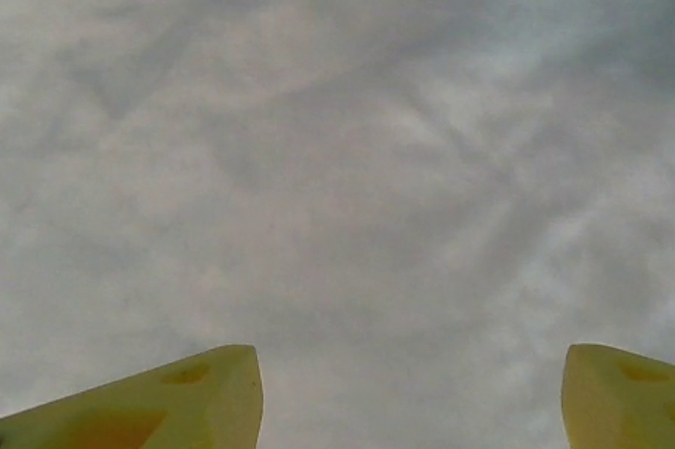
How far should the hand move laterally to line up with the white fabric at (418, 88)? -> 0.3 centimeters right
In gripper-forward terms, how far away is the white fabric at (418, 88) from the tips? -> roughly 10.3 centimeters
